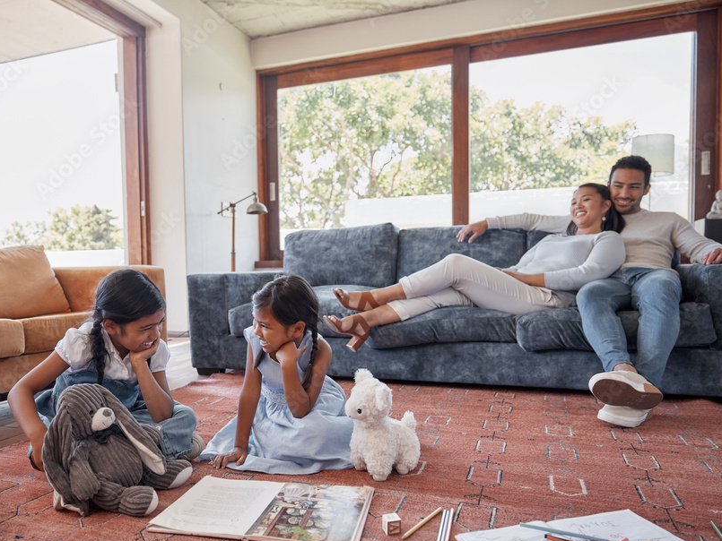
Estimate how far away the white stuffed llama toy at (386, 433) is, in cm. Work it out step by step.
Edges: (368, 369), (380, 480)
Physical size across the view ≈ 27.9 cm
Size in the image = √((380 − 368)² + (480 − 369)²) = 112 px
Focal length ≈ 530 px
Depth = focal length × physical size / size in the image = 530 × 27.9 / 112 = 132.0 cm
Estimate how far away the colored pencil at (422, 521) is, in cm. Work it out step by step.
Edges: (401, 538), (442, 507)
Physical size across the view ≈ 10.4 cm
Size in the image = √((442 − 401)² + (538 − 507)²) = 51 px
Depth = focal length × physical size / size in the image = 530 × 10.4 / 51 = 108.1 cm
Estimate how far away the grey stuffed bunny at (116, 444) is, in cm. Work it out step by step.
Edges: (43, 464), (191, 464)
Physical size across the view ≈ 32.4 cm
Size in the image = 191 − 43 = 148 px
Depth = focal length × physical size / size in the image = 530 × 32.4 / 148 = 116.0 cm
